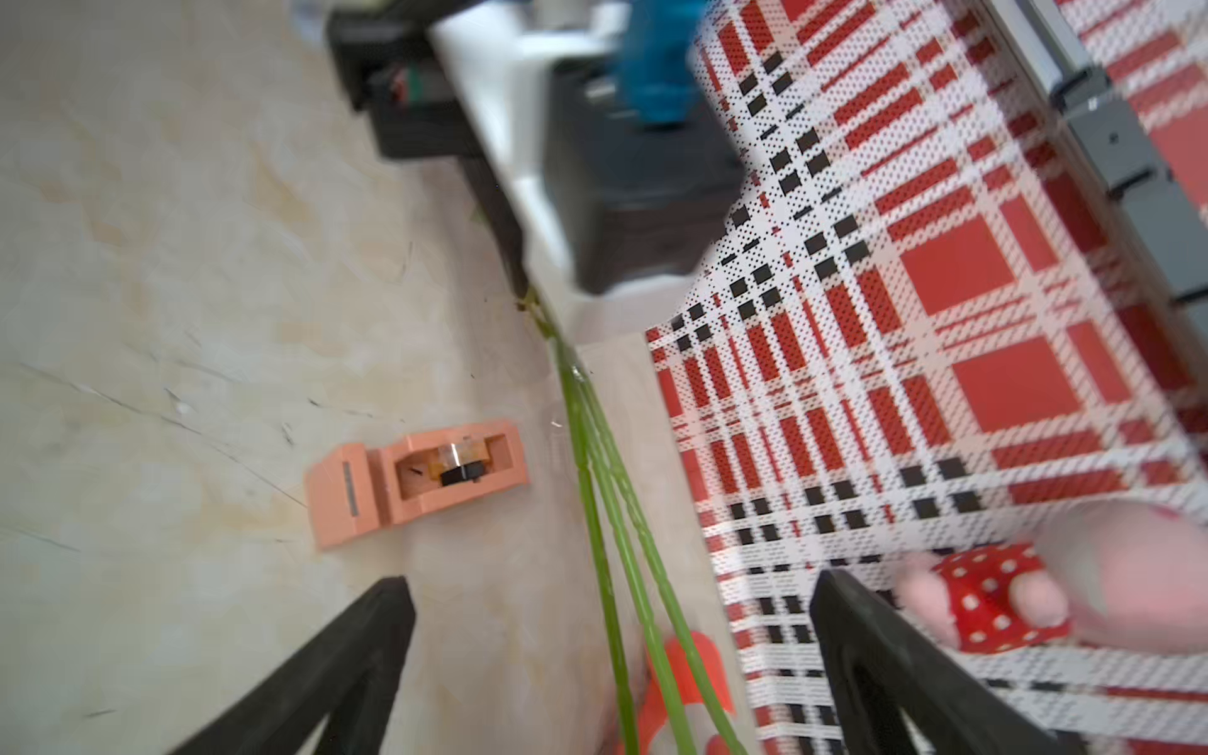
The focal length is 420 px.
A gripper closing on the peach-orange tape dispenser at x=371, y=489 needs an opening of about 4.5 centimeters.
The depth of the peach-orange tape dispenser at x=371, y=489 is 21.6 centimeters.
